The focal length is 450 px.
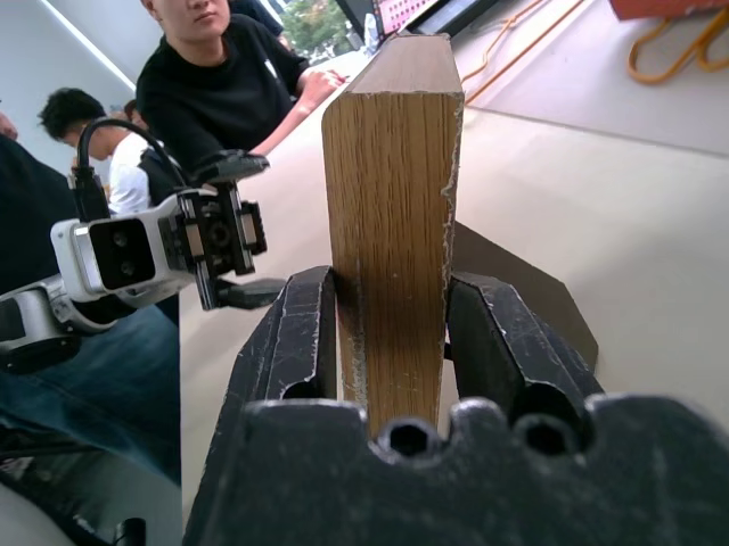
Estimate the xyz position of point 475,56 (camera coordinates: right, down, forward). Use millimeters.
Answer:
(134, -248, 511)

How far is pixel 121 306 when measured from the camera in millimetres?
335

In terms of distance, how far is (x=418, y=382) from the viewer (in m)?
0.121

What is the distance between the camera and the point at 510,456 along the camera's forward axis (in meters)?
0.054

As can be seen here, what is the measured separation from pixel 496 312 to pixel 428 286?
2.5 centimetres

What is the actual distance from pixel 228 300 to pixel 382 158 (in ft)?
0.718

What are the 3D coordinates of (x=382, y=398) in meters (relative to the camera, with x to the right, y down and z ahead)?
(0.007, 0.035, 0.126)

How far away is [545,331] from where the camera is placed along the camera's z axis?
0.074m

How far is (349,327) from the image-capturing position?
0.378 feet

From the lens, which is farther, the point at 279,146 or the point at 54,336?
the point at 279,146

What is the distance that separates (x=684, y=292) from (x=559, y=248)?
7.3 cm

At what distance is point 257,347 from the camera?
0.237 ft

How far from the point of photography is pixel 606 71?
0.345m

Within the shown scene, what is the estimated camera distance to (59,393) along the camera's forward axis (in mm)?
654

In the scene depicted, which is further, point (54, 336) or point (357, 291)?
point (54, 336)

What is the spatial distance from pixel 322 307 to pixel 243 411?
3.0 centimetres

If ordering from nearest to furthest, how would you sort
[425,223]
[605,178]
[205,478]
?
[205,478] → [425,223] → [605,178]

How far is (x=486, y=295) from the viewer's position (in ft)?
0.295

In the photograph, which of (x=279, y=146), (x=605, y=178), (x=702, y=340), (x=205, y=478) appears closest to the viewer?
(x=205, y=478)

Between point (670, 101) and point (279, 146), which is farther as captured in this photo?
point (279, 146)

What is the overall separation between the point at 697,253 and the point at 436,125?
19.0 centimetres

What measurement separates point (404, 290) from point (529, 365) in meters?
0.042

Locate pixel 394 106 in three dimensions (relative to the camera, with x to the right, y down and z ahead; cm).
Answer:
(0.7, -3.3, 8.9)
